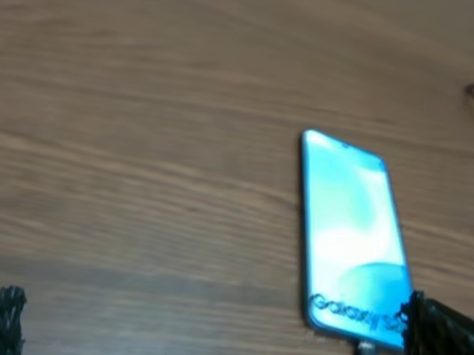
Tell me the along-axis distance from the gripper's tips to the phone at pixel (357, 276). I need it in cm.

Still 11.7 centimetres.

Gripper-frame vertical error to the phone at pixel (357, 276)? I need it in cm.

Move 8.8 centimetres down.

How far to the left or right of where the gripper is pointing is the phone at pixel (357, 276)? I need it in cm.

8.3 centimetres to the right or so.

